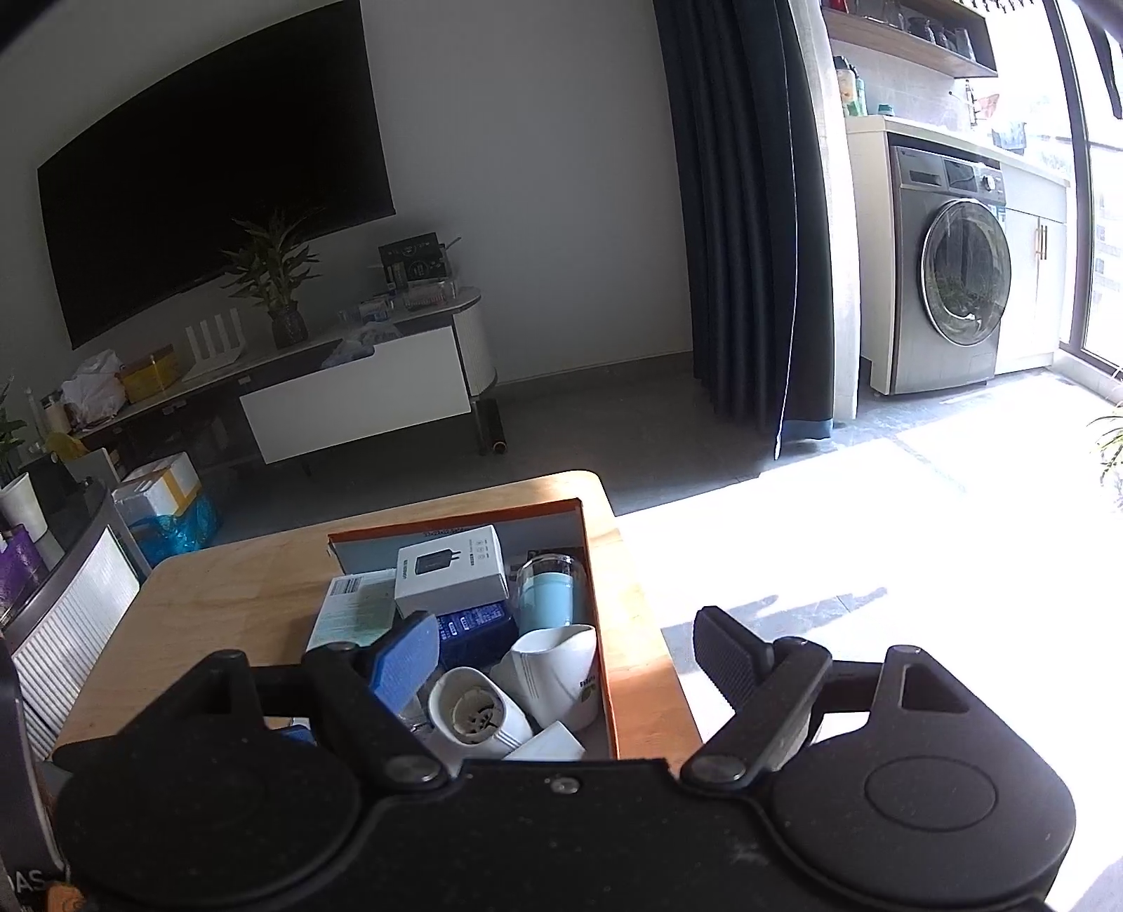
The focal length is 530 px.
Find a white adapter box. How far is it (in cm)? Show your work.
Location: (446, 574)
Opposite edges: (394, 585), (503, 561)
Apparent span = √((503 - 394)² + (585 - 561)²) = 112 px
Real span ≈ 7.7 cm
Depth = focal length × real span / apparent span = 530 × 7.7 / 112 = 36.4 cm
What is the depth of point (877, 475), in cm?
110.5
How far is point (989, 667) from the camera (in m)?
0.627
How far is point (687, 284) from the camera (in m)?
1.609
